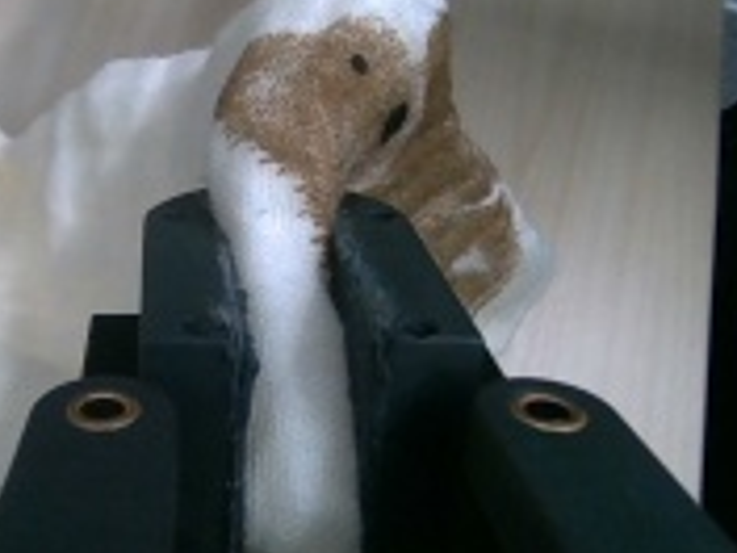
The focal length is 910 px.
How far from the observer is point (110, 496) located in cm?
6.0

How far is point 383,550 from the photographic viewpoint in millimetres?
84

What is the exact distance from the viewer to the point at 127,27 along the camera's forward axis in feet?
0.975

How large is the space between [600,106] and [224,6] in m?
0.139

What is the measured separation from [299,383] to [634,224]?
0.253 metres

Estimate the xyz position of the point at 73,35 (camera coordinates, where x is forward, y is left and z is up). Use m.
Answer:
(0.289, 0.099, 0.081)

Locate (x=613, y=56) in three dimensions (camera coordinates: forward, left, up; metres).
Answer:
(0.353, -0.088, 0.082)

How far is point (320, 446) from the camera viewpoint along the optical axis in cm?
8.7

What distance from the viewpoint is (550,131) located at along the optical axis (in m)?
0.329

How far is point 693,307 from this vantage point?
0.314m

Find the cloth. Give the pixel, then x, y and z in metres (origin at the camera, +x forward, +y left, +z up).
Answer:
(303, 337), at (0.090, 0.007, -0.006)

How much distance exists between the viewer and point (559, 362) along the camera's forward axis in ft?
0.956

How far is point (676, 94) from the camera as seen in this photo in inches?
13.92

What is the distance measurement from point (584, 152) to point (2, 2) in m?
0.207
